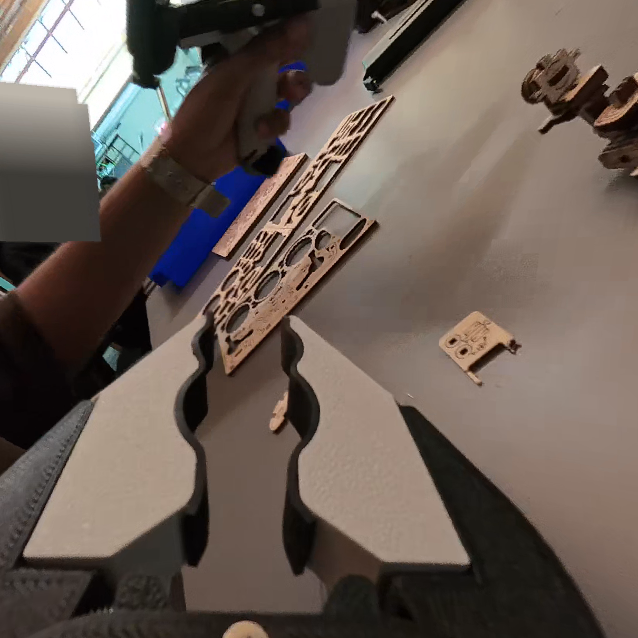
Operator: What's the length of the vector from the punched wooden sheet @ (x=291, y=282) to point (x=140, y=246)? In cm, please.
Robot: Roughly 13.2 cm
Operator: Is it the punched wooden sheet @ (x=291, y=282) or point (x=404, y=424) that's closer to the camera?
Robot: Point (x=404, y=424)
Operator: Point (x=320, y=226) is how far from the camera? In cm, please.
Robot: Roughly 40.1 cm
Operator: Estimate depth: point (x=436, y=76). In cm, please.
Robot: Roughly 41.8 cm
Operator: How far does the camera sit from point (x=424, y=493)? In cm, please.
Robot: Roughly 7.5 cm
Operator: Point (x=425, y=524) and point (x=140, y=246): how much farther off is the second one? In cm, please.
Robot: Roughly 27.8 cm
